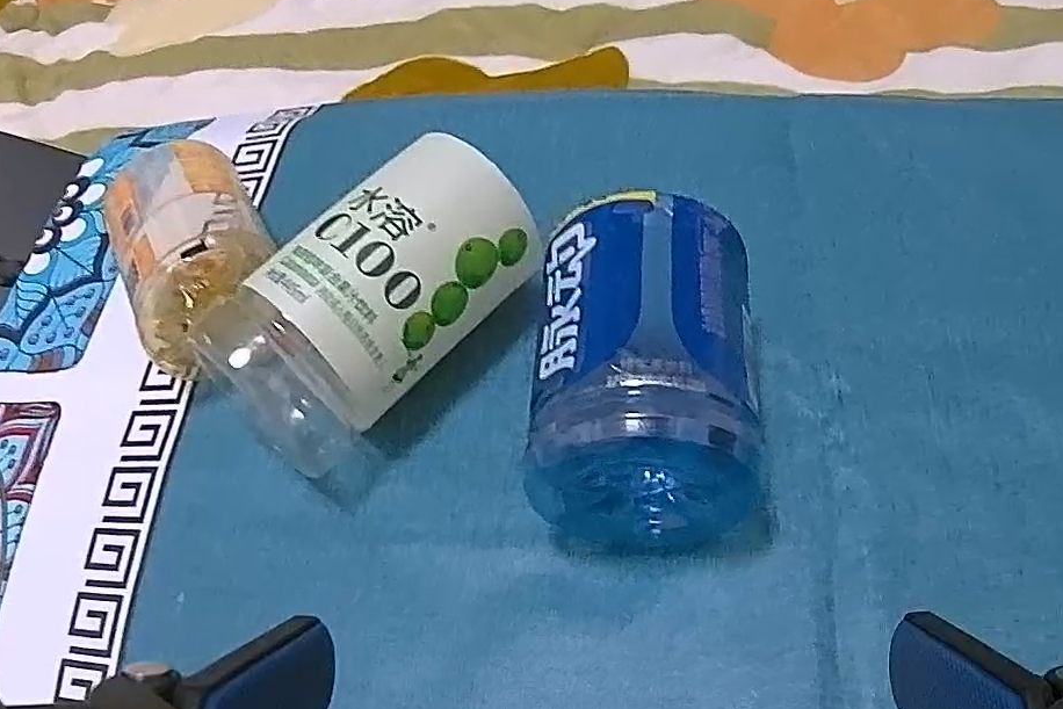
With scissors working down from the picture's top, which of the blue cup at column 642, row 388 or the amber cup at column 178, row 248 do they reach first?
Answer:
The amber cup.
To move the view from the green-and-white cup at column 387, row 295 over to the amber cup at column 178, row 248, should the frame pan left or right?
Answer:
Left.
Which side of the green-and-white cup at column 387, row 295, left or right in the camera view, faces away from the blue cup at column 642, row 388?
Answer:
Left.
If columns are counted from the image's left edge, is the amber cup at column 178, row 248's column number minus the blue cup at column 642, row 388's negative or positive?
Answer:
Negative.
